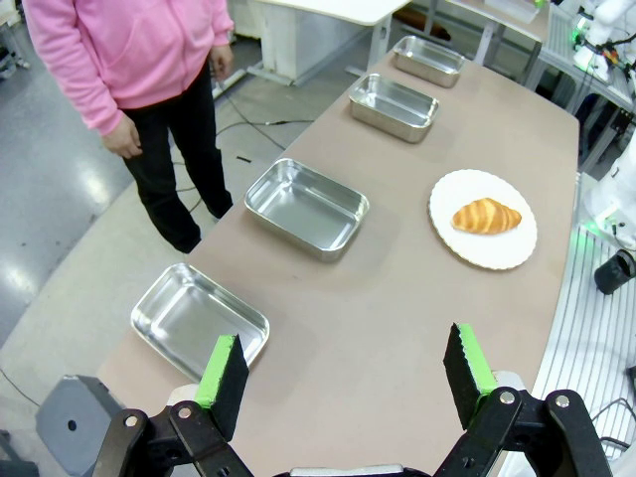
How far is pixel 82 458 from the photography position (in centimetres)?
70.2

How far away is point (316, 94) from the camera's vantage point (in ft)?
7.061

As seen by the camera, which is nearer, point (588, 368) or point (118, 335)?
point (588, 368)

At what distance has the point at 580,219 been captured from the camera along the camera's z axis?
2.781ft

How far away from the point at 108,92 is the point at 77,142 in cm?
169.3

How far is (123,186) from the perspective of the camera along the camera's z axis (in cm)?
176.5

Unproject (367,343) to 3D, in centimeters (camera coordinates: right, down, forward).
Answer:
(7.3, 14.7, 51.6)

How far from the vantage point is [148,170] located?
1.028 metres

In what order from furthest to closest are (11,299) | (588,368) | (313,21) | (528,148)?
(313,21), (11,299), (528,148), (588,368)

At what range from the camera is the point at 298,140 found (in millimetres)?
720

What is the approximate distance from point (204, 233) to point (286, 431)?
52.70 inches

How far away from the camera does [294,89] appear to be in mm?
2168

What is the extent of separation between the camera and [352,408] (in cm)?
46.4

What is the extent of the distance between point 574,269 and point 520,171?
0.310m

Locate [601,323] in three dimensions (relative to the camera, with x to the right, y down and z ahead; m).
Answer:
(0.706, 0.198, 0.683)

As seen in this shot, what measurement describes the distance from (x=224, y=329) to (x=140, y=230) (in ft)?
4.438

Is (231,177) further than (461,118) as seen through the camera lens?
Yes

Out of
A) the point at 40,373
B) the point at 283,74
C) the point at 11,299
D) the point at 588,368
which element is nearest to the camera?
the point at 588,368

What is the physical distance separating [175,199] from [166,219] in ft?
0.312

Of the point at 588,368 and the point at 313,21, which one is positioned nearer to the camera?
the point at 588,368

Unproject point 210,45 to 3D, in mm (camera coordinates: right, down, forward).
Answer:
(-285, -526, 825)

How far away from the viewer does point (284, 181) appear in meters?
0.634

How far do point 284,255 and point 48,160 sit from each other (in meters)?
2.215
